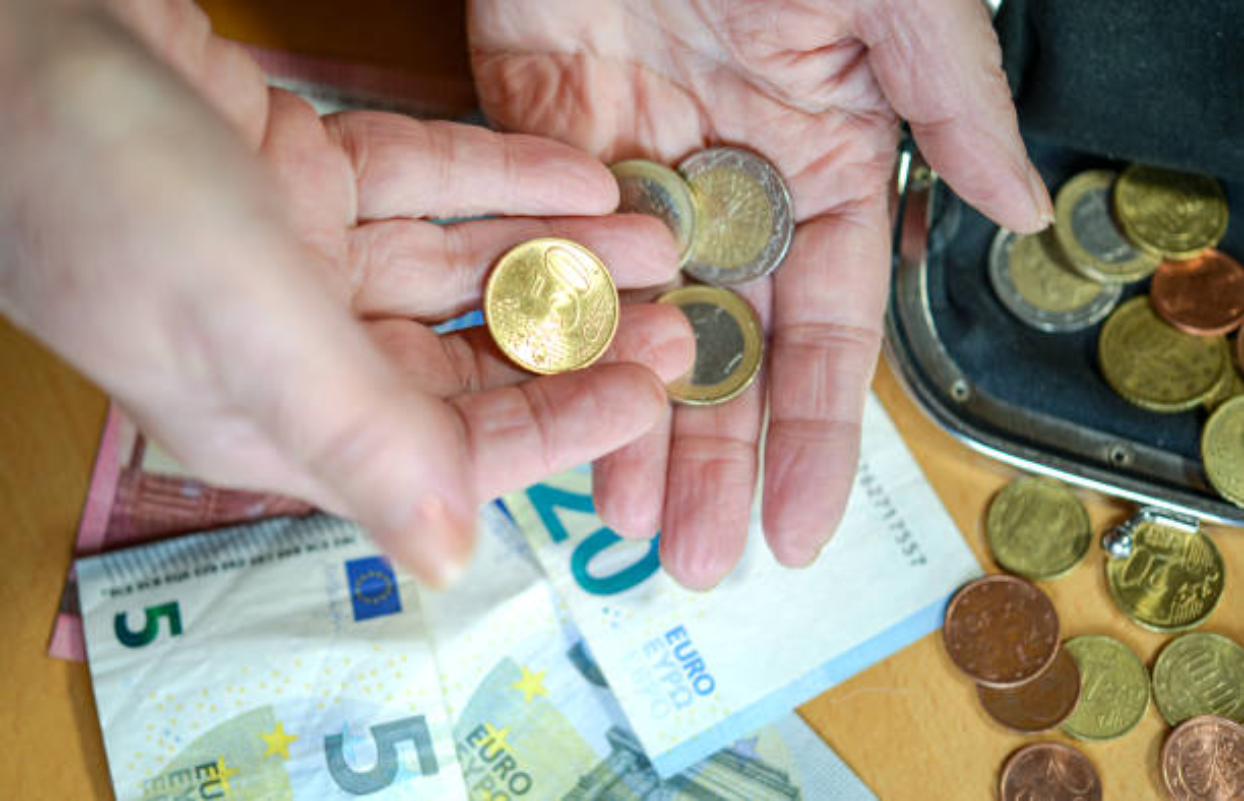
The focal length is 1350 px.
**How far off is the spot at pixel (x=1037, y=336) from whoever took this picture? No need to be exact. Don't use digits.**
Twenty-seven centimetres

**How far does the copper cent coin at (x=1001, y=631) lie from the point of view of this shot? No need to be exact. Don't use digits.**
Twenty-five centimetres

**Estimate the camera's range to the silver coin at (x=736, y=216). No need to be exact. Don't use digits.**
Twenty-five centimetres

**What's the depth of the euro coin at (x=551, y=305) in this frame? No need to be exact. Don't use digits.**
Twenty-three centimetres

